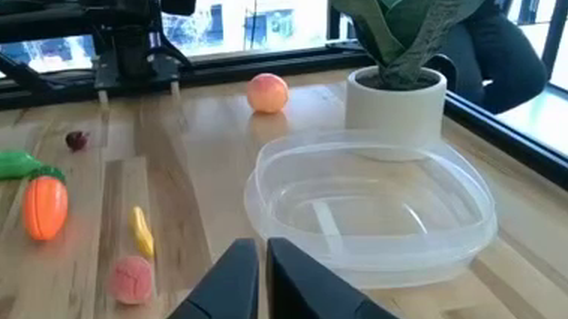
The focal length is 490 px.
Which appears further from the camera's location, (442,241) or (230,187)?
(230,187)

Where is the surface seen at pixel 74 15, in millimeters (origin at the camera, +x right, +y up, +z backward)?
(-295, 203, -655)

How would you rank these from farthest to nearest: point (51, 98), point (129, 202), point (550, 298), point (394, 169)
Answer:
1. point (51, 98)
2. point (394, 169)
3. point (129, 202)
4. point (550, 298)

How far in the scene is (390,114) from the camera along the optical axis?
1.697ft

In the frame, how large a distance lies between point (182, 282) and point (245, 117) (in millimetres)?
329

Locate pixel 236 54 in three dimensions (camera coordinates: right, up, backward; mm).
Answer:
(-85, 178, -831)

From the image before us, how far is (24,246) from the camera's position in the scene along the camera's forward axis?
0.399 metres

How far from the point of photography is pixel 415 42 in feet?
1.611

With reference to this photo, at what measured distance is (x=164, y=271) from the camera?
37.8 cm

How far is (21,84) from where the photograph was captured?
0.661m

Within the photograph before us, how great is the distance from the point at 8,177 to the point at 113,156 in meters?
0.118

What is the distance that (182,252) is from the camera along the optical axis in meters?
0.399

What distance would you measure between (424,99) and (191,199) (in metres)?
0.254

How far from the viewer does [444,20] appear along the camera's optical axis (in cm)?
46.4

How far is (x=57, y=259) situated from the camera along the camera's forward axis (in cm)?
38.4

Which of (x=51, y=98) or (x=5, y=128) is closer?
(x=5, y=128)

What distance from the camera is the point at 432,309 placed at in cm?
34.9

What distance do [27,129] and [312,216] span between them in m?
0.426

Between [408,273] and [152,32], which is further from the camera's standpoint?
[152,32]

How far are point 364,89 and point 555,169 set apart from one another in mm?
195

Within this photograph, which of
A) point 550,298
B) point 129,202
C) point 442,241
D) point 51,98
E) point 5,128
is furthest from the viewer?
point 51,98

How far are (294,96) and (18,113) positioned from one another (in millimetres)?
410

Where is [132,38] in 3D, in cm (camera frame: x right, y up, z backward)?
(-22.1, 17.7, -68.9)
